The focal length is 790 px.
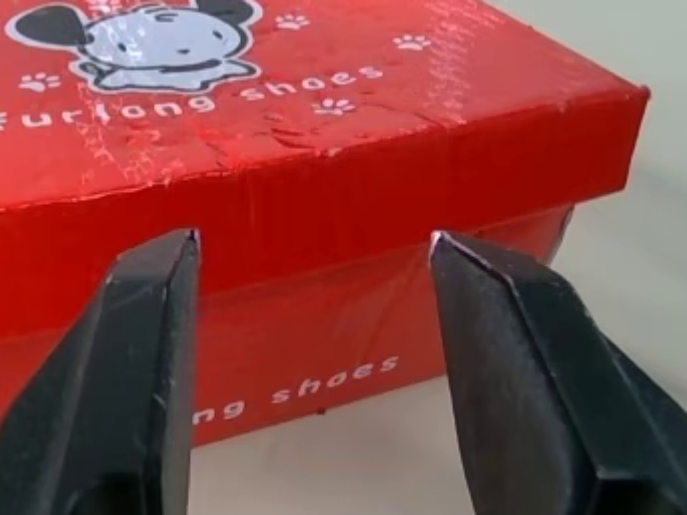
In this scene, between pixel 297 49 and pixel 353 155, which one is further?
pixel 297 49

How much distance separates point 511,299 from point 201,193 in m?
0.079

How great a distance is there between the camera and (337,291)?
0.617 feet

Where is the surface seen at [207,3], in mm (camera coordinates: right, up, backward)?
(-38, 72, -216)

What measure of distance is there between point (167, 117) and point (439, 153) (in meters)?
0.058

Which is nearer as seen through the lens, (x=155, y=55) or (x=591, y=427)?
(x=591, y=427)

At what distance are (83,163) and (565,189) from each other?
0.375 feet

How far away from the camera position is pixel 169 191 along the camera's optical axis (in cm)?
14.2

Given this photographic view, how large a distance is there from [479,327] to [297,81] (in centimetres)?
10.8

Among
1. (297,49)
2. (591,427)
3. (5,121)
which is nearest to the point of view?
(591,427)

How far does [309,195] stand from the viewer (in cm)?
15.8

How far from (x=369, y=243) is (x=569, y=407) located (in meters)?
0.106

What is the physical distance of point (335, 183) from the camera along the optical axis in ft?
0.523

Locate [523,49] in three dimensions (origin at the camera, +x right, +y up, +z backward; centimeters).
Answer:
(4.7, 5.5, -21.1)

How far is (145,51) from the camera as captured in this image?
18.8 cm

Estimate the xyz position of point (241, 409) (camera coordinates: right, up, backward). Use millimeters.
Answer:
(-26, -38, -197)

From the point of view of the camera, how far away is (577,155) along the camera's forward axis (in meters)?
0.192

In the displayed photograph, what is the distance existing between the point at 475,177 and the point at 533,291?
0.100 m

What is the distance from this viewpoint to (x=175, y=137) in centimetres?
15.4

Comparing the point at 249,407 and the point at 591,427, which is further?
the point at 249,407

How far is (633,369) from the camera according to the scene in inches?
2.96

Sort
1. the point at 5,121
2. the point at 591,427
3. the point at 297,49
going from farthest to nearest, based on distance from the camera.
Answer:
the point at 297,49 > the point at 5,121 > the point at 591,427

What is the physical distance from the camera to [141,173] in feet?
0.468
